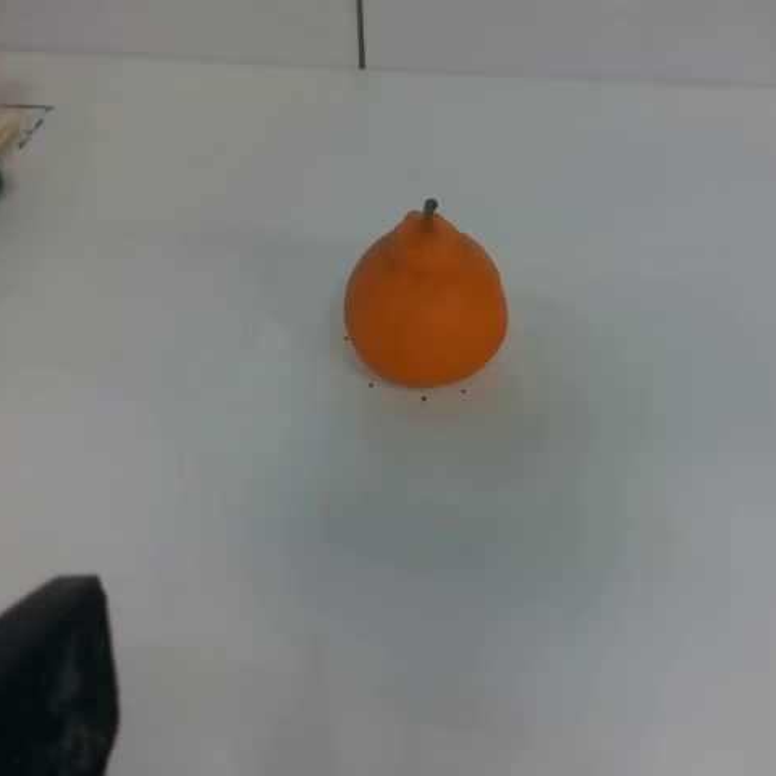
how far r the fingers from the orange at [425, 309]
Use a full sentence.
The Euclidean distance from the gripper fingertips to the orange at [425, 309] is 33 centimeters.
